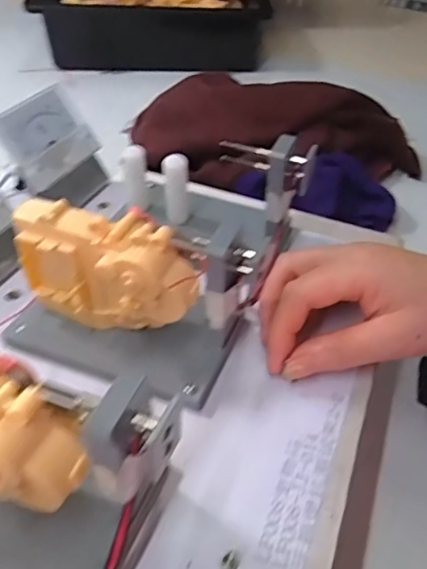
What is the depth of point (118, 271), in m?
0.274
